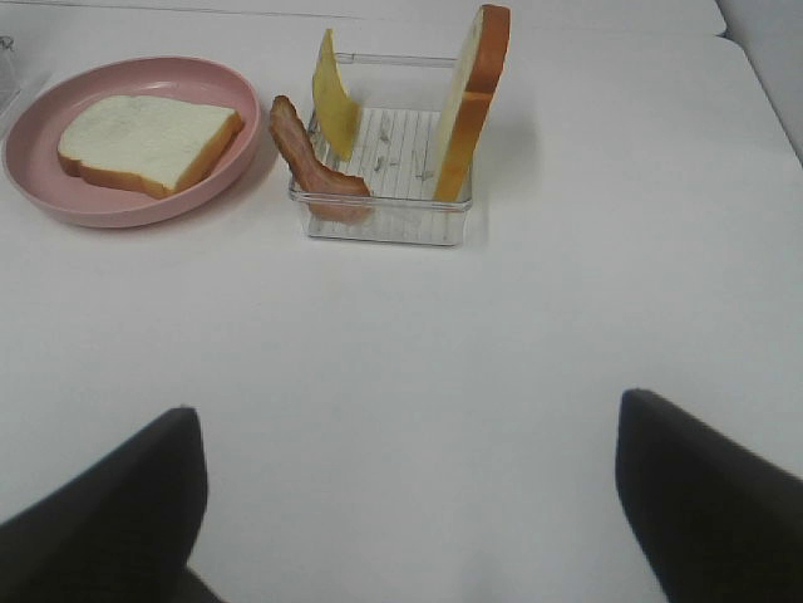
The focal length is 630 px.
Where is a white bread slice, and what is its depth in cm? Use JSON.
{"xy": [154, 145], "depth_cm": 51.7}
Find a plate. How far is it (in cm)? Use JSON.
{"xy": [185, 78], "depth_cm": 59.4}
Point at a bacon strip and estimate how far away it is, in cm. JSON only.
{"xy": [314, 176], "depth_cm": 45.9}
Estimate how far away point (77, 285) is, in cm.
45.5
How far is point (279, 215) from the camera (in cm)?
50.2
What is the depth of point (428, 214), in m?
0.455
